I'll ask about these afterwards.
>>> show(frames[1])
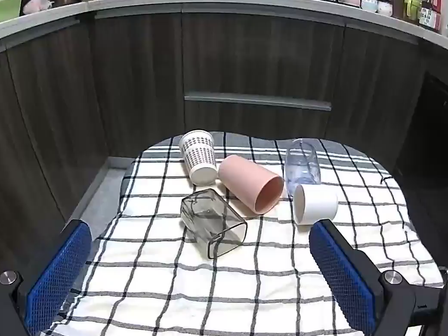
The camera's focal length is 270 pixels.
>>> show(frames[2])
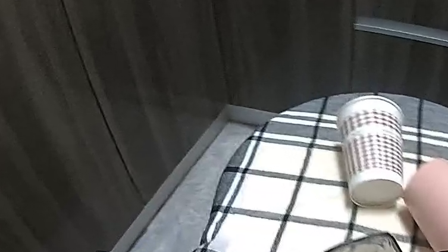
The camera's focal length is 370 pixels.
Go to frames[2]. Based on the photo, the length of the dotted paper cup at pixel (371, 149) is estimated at 4 inches.
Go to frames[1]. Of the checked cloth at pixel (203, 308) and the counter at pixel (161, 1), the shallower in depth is the checked cloth.
